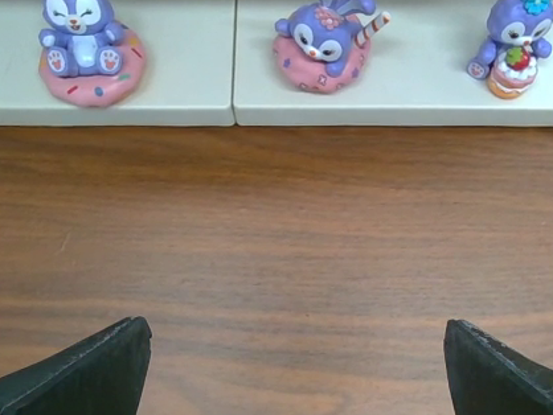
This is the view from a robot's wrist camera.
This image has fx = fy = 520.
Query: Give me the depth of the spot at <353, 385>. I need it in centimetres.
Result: 30
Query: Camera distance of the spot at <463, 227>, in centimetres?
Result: 32
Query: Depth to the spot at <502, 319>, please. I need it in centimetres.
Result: 30
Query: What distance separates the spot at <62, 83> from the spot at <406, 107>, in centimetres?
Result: 21
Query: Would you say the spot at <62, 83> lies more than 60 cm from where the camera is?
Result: no
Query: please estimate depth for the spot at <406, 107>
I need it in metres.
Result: 0.32
